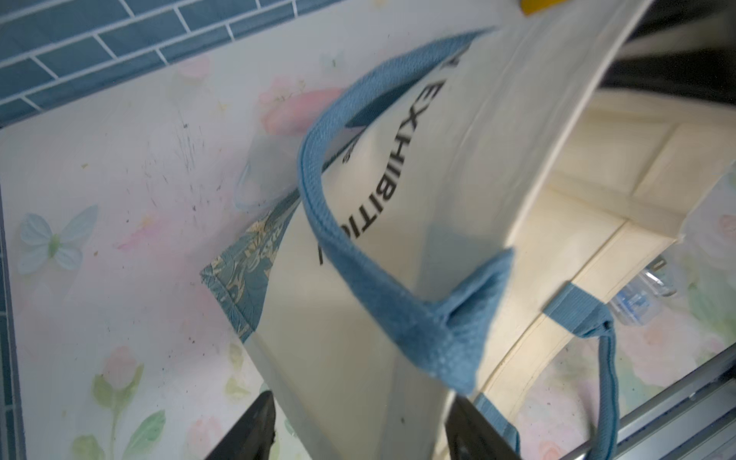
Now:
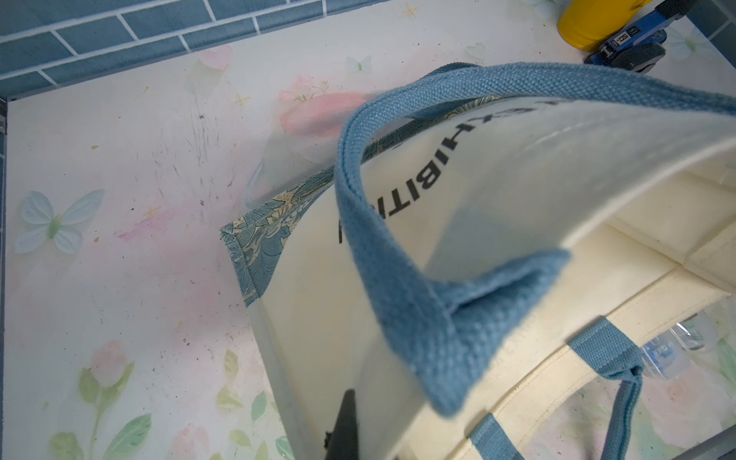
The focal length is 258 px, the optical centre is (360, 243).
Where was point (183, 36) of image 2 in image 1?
[160, 50]
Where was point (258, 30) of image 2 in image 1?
[233, 37]
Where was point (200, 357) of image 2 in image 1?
[206, 352]
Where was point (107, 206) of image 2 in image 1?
[103, 221]
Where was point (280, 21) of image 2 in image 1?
[253, 26]
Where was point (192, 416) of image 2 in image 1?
[204, 408]
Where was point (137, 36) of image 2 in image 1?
[115, 54]
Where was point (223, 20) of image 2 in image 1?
[198, 31]
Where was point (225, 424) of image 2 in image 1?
[236, 412]
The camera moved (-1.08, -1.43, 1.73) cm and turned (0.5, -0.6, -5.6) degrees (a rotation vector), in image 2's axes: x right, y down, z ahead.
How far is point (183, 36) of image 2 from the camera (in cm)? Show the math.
Same point in image 1: (160, 50)
Lens distortion: small, but non-square pixels can throw off triangulation
Depth ≈ 42.4 cm
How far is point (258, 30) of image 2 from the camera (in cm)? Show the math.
Same point in image 1: (233, 37)
Lens distortion: small, but non-square pixels can throw off triangulation
Depth ≈ 44.7 cm
